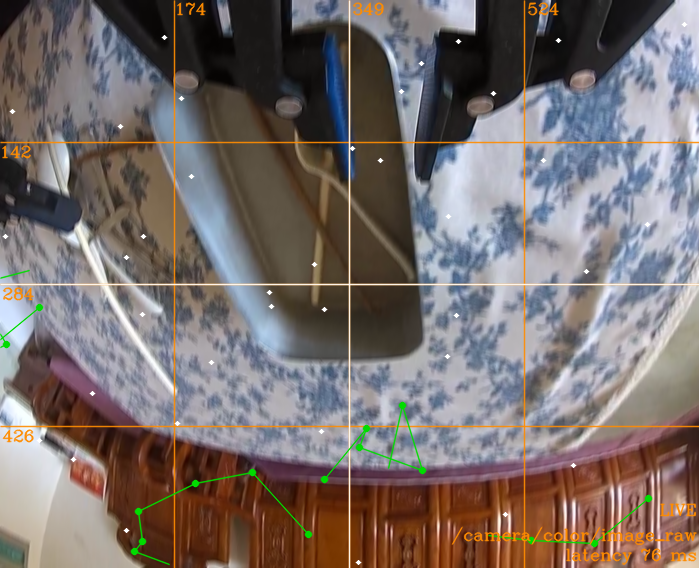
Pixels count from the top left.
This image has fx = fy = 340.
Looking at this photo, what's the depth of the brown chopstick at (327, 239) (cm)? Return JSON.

{"estimate_cm": 23.5}

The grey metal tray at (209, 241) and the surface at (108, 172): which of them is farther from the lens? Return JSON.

{"estimate": "surface at (108, 172)"}

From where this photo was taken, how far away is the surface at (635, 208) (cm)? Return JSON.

{"estimate_cm": 18.1}

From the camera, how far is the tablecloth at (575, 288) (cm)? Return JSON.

{"estimate_cm": 24.2}

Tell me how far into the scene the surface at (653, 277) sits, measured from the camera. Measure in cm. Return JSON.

{"estimate_cm": 22.0}

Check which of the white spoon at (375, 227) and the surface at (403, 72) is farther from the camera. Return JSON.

{"estimate": "white spoon at (375, 227)"}

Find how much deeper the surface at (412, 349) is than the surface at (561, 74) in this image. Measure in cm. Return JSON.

{"estimate_cm": 16.9}

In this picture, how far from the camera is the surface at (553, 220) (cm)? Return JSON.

{"estimate_cm": 20.2}

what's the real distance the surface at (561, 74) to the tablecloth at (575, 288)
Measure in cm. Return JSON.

{"estimate_cm": 23.8}

